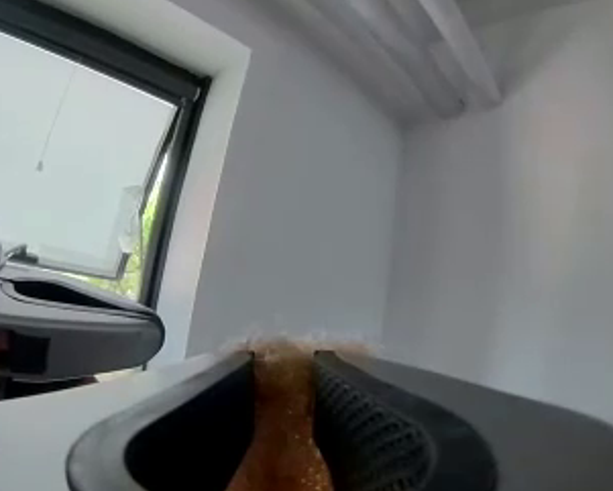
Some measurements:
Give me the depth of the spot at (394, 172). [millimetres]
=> 1610 mm
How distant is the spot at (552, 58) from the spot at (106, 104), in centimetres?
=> 200.6 cm
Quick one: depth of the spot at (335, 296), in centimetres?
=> 127.7 cm
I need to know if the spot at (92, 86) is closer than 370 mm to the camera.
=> no
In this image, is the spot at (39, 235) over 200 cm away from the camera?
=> no
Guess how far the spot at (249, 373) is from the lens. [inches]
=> 4.1 in
